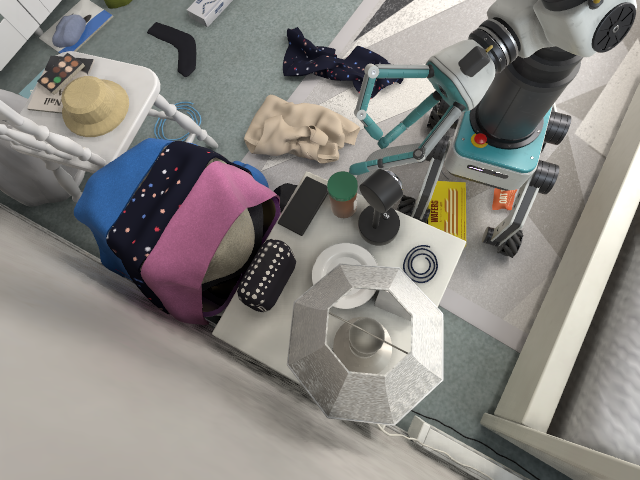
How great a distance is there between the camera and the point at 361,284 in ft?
1.806

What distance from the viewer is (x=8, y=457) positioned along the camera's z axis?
18.4 cm

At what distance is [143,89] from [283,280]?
793 mm

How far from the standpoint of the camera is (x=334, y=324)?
2.837 ft

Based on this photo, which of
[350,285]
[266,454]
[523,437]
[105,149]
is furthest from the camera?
[105,149]

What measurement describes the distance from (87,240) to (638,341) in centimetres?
177.6

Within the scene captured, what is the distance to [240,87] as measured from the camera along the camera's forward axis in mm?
1717

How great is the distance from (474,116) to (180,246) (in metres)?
0.859

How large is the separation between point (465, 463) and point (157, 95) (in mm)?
1348

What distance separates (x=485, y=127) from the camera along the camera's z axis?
1.083 m

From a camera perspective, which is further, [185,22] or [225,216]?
[185,22]

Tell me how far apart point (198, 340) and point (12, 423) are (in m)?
0.690

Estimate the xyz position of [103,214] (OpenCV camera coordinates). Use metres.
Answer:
(-0.479, -0.056, 0.879)

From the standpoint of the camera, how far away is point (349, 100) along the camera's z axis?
1.645 metres

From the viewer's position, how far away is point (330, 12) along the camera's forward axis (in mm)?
1802

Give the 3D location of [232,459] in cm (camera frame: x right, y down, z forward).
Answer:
(-7.1, 17.8, 32.2)

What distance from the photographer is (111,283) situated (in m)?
1.061

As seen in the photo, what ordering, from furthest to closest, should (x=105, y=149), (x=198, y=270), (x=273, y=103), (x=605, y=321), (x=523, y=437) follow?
(x=273, y=103) > (x=105, y=149) > (x=605, y=321) > (x=523, y=437) > (x=198, y=270)

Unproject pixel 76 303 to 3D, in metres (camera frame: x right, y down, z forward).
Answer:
(-0.359, 0.094, 0.586)

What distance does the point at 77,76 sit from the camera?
122.5 cm

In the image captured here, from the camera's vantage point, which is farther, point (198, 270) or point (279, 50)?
point (279, 50)

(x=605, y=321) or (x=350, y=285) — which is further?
(x=605, y=321)

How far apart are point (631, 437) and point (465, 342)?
0.520 meters
